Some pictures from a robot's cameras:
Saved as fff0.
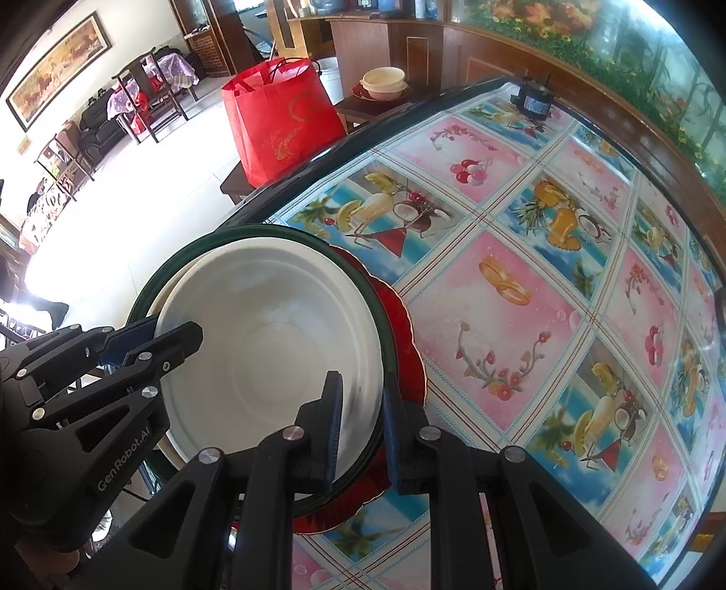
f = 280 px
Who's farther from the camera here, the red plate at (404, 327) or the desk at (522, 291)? the desk
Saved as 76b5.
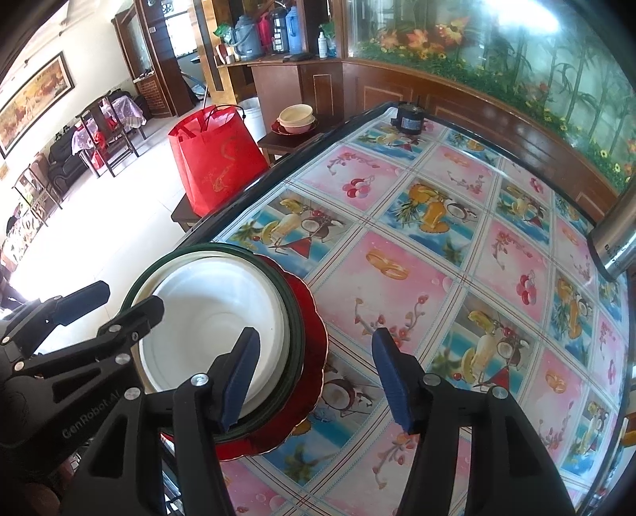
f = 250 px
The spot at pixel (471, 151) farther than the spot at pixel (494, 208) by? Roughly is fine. 3 inches
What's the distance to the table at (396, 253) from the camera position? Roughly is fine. 11 inches
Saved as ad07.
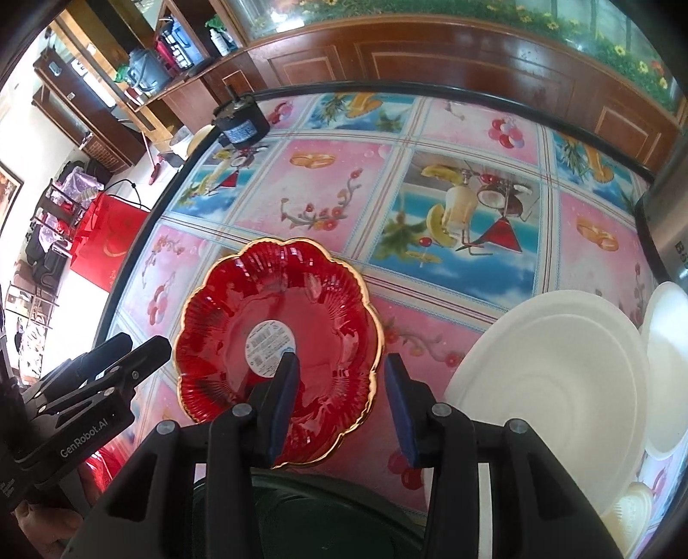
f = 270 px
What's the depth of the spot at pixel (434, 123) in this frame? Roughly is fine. 9 inches
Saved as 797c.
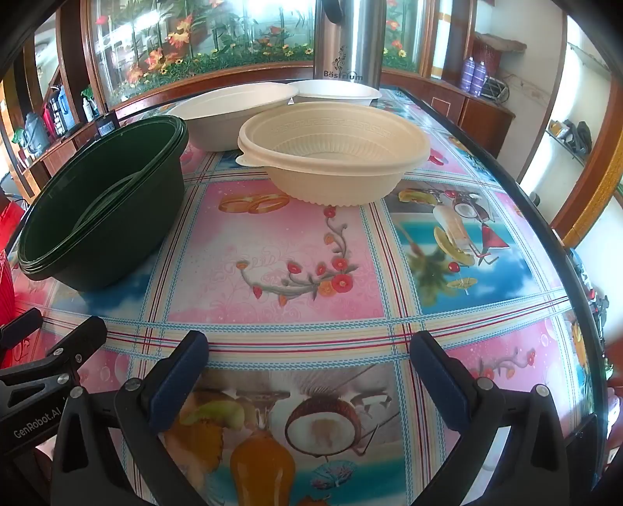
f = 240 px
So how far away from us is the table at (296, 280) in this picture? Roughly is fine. 5 inches
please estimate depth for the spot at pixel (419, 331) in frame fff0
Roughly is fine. 8 inches
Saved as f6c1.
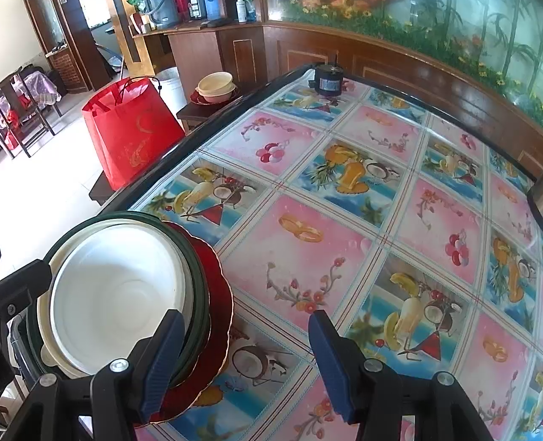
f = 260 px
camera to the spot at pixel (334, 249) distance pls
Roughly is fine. 11 inches
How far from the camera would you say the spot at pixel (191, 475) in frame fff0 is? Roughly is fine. 2 inches
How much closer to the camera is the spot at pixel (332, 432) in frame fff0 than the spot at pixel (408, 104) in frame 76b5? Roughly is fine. 13 inches
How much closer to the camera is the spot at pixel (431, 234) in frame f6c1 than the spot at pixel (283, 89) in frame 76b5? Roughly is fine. 35 inches
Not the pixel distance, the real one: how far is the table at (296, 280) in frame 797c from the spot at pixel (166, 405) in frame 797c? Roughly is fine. 4 inches
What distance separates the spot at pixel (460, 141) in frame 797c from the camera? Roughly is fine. 11 inches
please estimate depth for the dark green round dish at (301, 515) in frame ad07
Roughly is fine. 5 inches
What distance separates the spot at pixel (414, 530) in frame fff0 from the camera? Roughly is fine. 6 inches
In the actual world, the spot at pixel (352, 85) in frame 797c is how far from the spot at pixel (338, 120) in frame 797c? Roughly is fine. 6 inches
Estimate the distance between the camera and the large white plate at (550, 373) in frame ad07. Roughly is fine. 5 inches
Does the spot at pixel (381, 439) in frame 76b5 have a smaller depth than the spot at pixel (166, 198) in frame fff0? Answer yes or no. yes
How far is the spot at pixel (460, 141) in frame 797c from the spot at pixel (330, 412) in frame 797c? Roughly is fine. 15 inches
